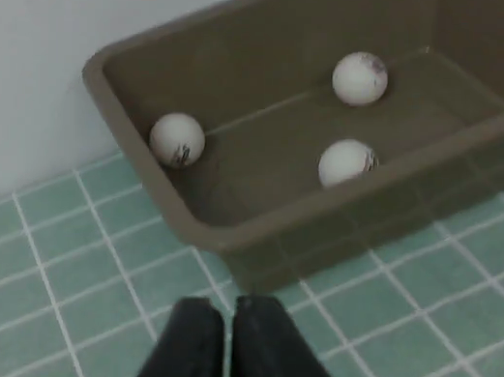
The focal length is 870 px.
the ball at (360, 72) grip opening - 4.0 cm
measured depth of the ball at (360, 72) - 64.0 cm
